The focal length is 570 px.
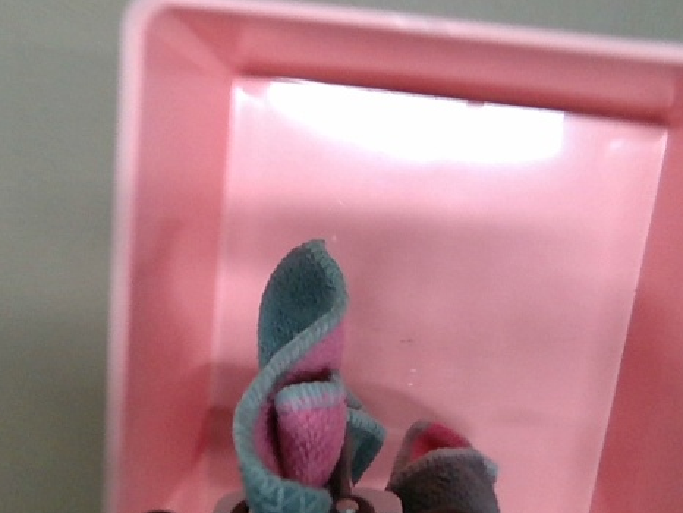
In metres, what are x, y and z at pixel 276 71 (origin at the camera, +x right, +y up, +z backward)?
(-0.032, 0.092, -0.282)

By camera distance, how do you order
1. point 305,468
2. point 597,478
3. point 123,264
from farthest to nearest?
point 597,478 → point 123,264 → point 305,468

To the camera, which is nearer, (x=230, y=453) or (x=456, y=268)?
(x=456, y=268)

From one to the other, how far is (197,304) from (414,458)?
139 millimetres

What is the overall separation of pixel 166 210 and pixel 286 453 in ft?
0.45

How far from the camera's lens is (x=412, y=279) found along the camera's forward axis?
0.977ft

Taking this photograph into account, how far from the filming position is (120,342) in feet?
0.70

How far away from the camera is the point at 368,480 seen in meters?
0.28

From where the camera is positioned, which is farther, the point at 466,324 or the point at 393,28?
the point at 466,324

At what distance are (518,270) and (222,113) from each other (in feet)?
0.56

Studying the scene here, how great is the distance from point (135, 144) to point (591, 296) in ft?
0.76

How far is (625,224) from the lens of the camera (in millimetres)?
286

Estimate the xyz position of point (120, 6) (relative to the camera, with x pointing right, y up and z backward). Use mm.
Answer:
(-112, 127, -289)

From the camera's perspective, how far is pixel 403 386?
30.9cm

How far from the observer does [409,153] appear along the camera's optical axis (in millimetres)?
287

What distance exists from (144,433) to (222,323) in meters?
0.08

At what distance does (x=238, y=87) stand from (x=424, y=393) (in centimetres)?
18.9

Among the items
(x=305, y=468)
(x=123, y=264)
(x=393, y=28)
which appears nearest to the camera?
(x=305, y=468)

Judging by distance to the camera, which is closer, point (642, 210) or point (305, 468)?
point (305, 468)

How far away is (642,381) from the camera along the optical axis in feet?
0.92

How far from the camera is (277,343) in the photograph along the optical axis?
0.16 metres

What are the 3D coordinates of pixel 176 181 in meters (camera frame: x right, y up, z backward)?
(-0.069, 0.032, -0.239)

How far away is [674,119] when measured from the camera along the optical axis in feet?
0.89
